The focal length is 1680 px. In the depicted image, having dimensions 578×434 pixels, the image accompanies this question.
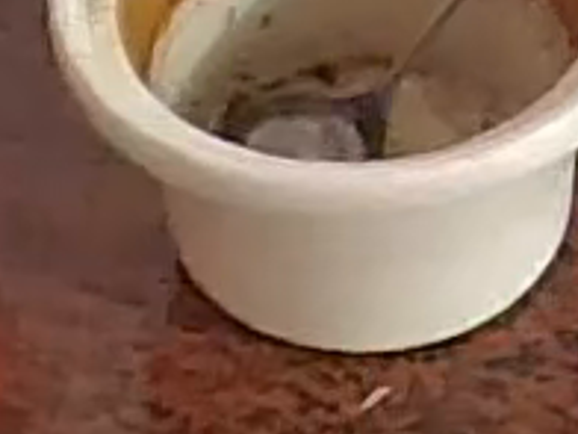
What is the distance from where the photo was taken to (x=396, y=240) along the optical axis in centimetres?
61.3

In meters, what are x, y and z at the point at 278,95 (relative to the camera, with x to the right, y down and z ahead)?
(-0.004, -0.050, 0.698)

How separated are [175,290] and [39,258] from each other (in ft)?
0.186

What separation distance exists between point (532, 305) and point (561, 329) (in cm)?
1.5

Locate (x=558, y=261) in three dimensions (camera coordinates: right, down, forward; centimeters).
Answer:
(10.3, 1.7, 64.2)

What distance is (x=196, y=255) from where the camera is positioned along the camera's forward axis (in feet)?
2.141

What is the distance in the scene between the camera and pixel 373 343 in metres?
0.622

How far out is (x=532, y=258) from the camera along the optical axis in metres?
0.630

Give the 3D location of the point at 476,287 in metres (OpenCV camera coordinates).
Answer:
(0.069, 0.026, 0.620)

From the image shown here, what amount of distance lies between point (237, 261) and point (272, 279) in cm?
1.7

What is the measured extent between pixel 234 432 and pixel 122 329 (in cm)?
6.3

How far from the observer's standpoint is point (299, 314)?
2.061 ft

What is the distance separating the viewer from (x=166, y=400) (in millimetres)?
612

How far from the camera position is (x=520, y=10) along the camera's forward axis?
2.207 ft

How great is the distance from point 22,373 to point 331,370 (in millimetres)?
115

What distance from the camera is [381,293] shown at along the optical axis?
61.8cm

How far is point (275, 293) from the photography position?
2.071 ft
